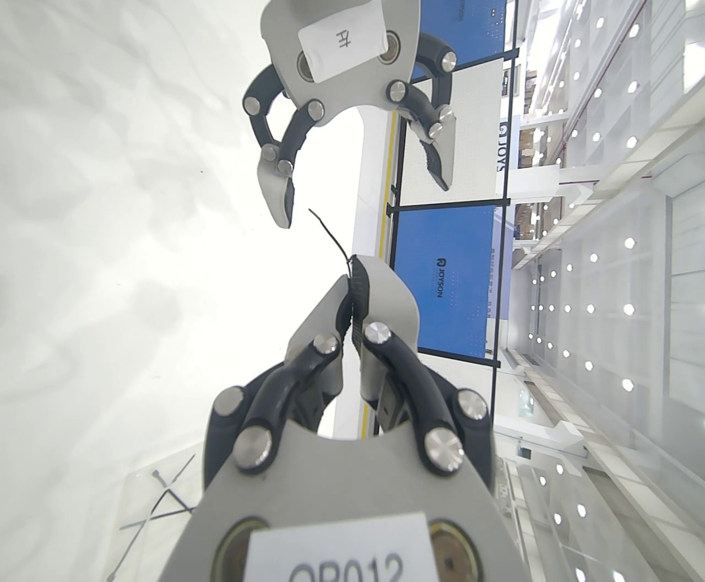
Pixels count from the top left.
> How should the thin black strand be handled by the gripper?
It should be held gently but securely between the fingertips so that it does not slip or bend.
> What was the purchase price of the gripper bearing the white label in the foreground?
The purchase price of the gripper cannot be determined from the photo.
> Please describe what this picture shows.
The picture shows a robotic gripper holding a thin black strand over a white surface, with a second gripper facing it and blue and white panels beneath a brightly lit ceiling to the side.
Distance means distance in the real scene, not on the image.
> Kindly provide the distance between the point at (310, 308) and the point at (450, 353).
Around 2.09m.
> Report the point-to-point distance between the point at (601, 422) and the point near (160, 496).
7.00m or so.
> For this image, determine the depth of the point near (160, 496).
About 0.26m.
